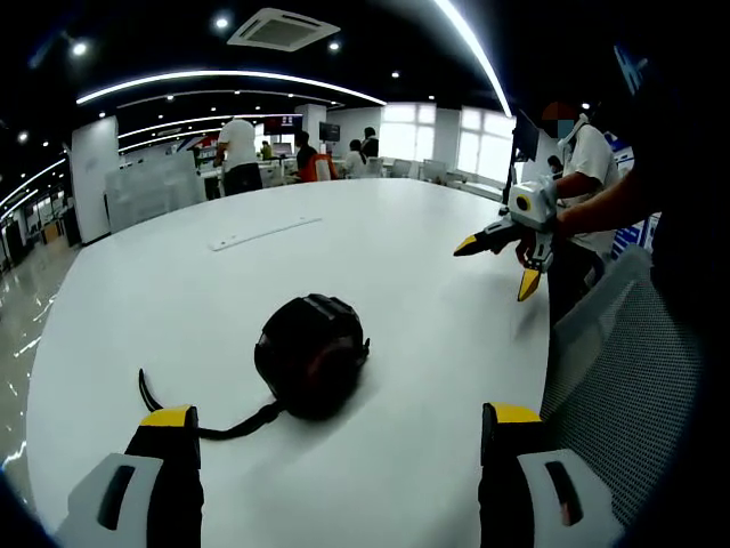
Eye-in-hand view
Question: Relative to the camera, is the surface at column 444, row 451 nearer than the surface at column 285, row 292?
Answer: yes

Question: whether the surface at column 343, row 110 is farther from the viewer than the surface at column 548, row 341
Answer: yes

Question: What depth does the camera see the surface at column 437, row 128 at in mm? Tell me briefly.
Answer: It's 5036mm away.

Question: Work out how far the surface at column 421, row 490 is from the camera's viewpoint. Answer in mm. Tell me briefly.
Answer: Close to 126mm.

Question: Checking: how far is the surface at column 424, row 468 from my camera right now in mm? Tell me briefly.
Answer: It's roughly 142mm from the lens.

Question: I'm wondering how far the surface at column 548, row 341 is from the surface at column 437, row 128. Answer in mm. Tell me briefly.
Answer: Close to 6749mm.

